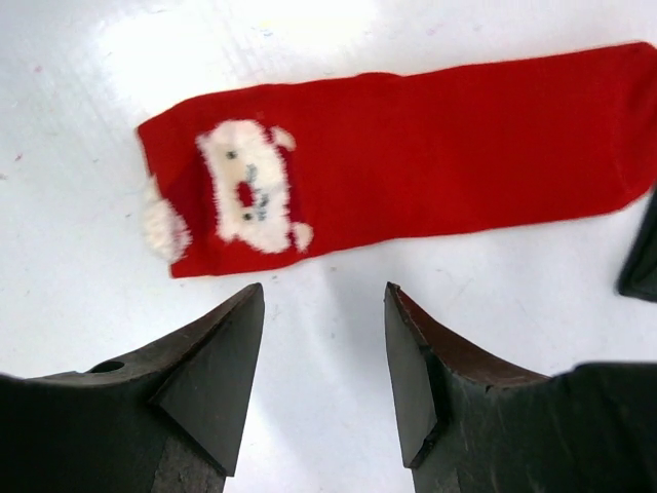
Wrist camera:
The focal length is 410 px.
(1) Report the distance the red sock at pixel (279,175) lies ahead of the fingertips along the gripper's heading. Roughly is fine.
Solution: 64 millimeters
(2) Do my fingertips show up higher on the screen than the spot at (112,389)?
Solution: yes
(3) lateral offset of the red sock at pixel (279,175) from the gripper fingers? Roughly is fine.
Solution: left: 22 millimeters
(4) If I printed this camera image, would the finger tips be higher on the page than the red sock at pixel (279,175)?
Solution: no
